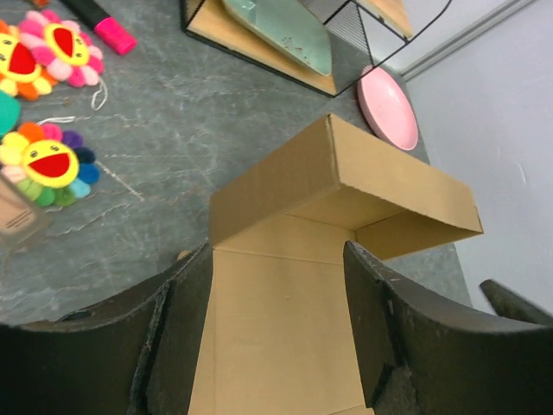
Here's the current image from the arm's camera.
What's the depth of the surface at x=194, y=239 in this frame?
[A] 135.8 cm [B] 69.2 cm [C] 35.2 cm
C

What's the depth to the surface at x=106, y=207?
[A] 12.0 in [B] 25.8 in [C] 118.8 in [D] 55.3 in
A

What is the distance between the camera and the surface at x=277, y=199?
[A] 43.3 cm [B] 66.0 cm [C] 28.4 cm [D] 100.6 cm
C

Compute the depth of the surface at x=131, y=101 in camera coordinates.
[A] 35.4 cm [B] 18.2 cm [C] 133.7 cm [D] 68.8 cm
A

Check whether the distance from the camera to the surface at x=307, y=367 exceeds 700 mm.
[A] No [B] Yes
A

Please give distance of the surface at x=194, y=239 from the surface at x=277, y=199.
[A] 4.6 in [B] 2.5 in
A

